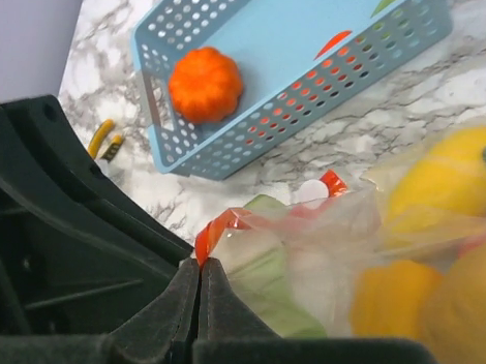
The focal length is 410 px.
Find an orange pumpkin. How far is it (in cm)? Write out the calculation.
Location: (205, 85)
Edge pixels: (196, 50), (214, 121)
Size in the image = sqrt((214 - 196)^2 + (121 - 50)^2) = 73 px
Actual size ≈ 7.8 cm
Distance from the camera = focal length * actual size / size in the image = 410 * 7.8 / 73 = 43.8 cm
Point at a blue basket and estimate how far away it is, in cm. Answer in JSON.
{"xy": [270, 13], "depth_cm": 45.9}
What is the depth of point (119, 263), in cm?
15.8
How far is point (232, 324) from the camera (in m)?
0.084
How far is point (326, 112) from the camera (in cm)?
38.9
